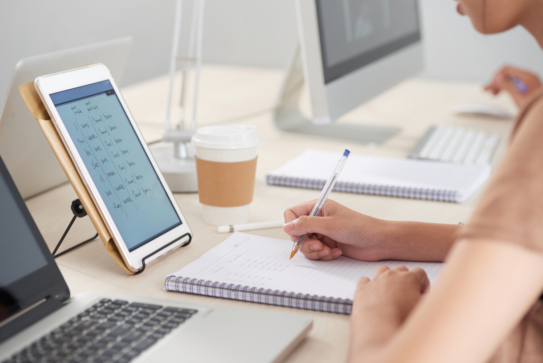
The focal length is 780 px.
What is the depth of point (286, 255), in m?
0.854
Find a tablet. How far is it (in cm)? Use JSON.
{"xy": [114, 161], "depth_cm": 85.1}
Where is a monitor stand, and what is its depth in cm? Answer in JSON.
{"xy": [306, 126], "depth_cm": 143.0}
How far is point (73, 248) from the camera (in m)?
0.900
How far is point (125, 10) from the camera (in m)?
1.583
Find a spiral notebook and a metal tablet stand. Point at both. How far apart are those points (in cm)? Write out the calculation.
Spiral notebook: at (280, 275), depth: about 80.2 cm
Metal tablet stand: at (82, 213), depth: about 84.4 cm
Gap across the image: about 22.3 cm
Depth gap = 84.4 - 80.2 = 4.2 cm
Straight-line distance = sqrt(gap across the image^2 + depth gap^2) = sqrt(22.3^2 + 4.2^2) = 22.7 cm
